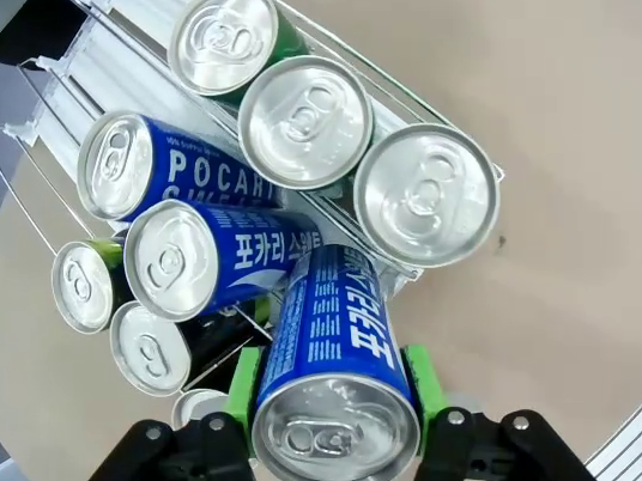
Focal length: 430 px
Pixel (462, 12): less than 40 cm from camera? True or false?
True

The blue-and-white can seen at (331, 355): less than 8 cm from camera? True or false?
False

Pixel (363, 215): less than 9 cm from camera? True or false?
False

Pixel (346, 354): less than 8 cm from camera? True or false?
False

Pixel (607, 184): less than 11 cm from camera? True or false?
False

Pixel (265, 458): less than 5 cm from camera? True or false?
False

